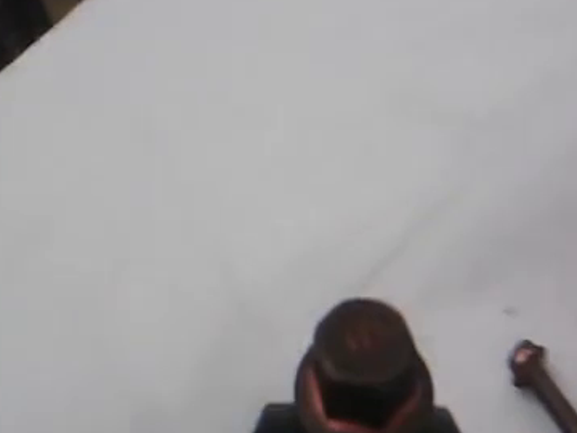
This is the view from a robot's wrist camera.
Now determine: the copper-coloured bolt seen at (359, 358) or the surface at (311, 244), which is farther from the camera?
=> The surface at (311, 244)
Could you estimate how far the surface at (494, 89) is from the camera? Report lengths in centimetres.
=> 44.5 centimetres
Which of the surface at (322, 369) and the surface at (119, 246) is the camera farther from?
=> The surface at (119, 246)
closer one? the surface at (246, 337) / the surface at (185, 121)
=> The surface at (246, 337)
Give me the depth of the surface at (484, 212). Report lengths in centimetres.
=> 40.0 centimetres
